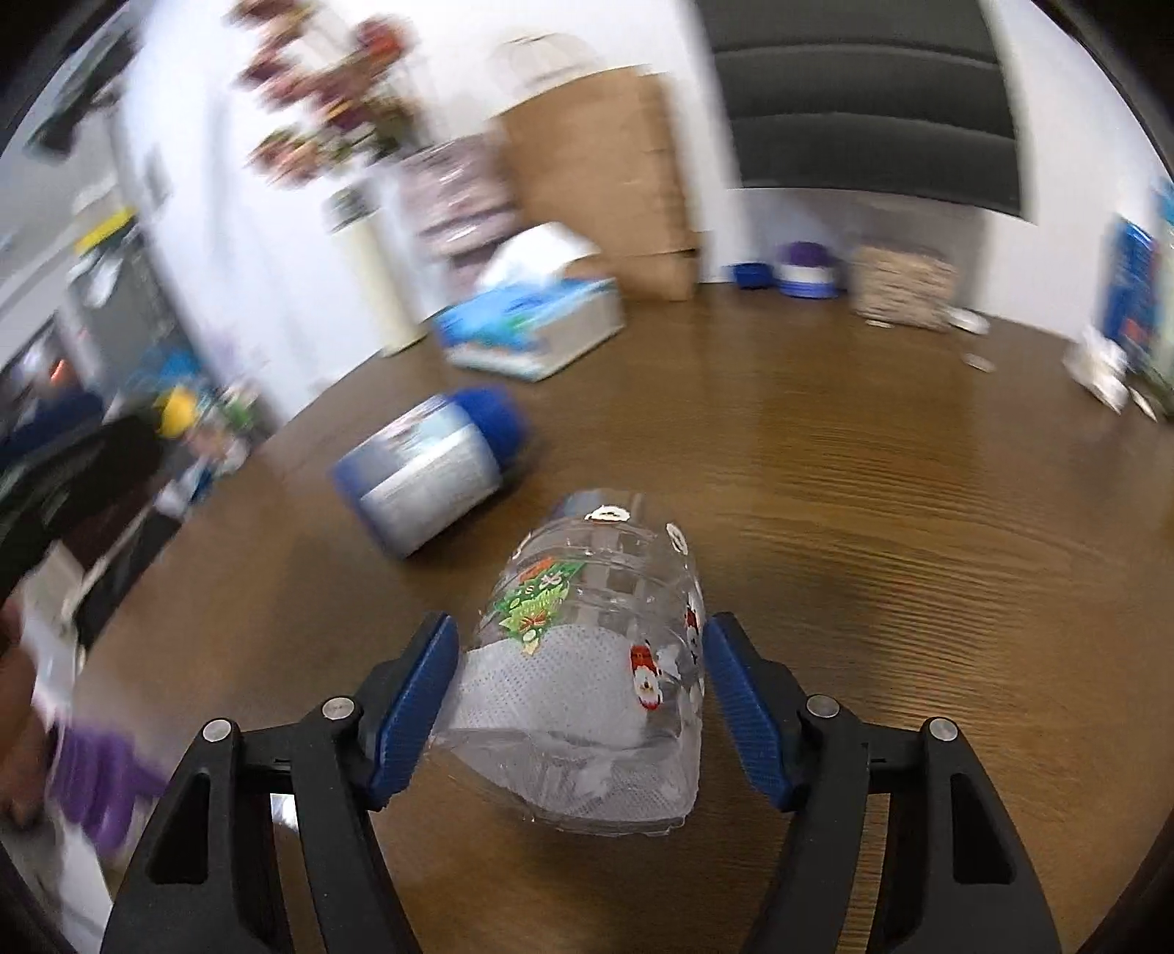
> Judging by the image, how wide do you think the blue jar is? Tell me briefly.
Somewhere near 60 mm.
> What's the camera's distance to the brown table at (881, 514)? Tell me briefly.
About 176 mm from the camera.
